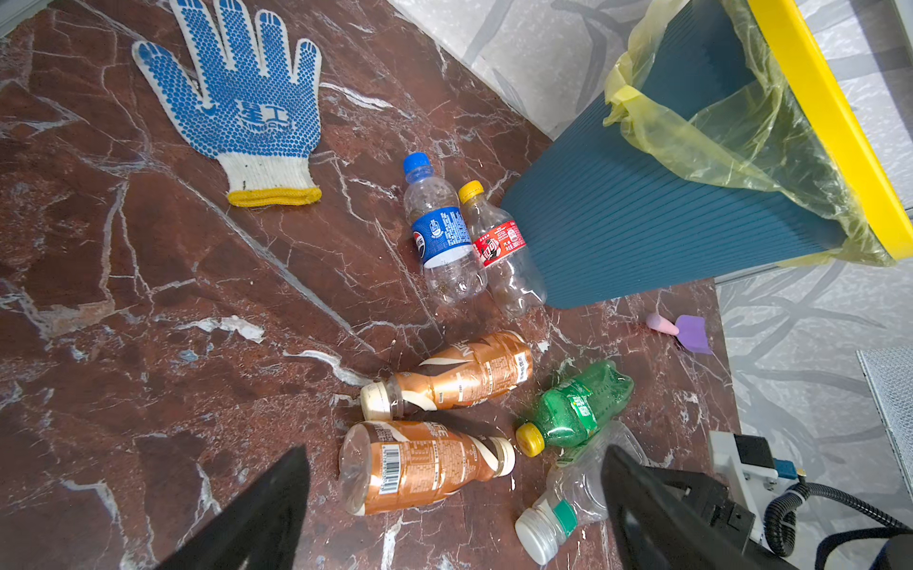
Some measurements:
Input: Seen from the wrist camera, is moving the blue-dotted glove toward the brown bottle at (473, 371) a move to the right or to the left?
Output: Right.
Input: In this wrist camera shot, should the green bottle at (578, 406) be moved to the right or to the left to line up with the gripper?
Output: Left.
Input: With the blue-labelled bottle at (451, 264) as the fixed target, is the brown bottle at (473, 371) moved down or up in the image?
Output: Up.
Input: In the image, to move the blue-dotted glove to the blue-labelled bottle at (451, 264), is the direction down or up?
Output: Down.
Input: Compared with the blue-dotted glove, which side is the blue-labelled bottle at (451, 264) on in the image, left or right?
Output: Right.
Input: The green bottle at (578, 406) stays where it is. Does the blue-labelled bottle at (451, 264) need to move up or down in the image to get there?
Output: Down.
